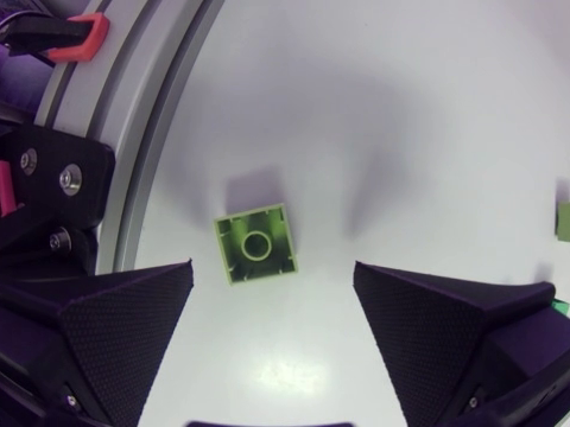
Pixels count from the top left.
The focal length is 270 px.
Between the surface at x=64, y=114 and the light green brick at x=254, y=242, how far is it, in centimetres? 12.1 centimetres.
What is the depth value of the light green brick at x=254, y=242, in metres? 0.122 metres.
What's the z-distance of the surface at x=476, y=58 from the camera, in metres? 0.135 metres.
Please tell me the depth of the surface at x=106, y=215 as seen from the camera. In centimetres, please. 10.3 centimetres.
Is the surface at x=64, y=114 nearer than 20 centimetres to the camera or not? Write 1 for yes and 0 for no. 1
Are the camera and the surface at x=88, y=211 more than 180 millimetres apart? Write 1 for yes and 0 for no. 0
